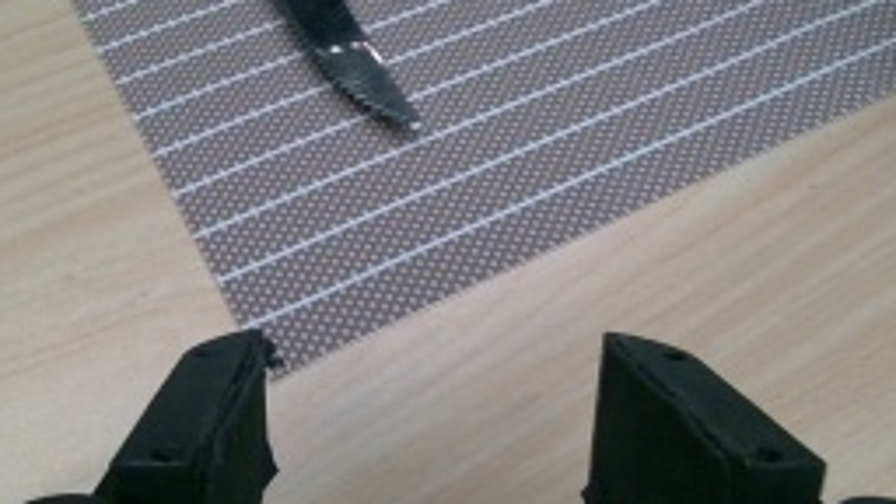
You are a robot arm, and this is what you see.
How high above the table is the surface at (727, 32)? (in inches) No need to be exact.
About 0 inches
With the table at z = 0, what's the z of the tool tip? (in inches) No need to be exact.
About 1 inch
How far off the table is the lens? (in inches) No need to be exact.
About 5 inches
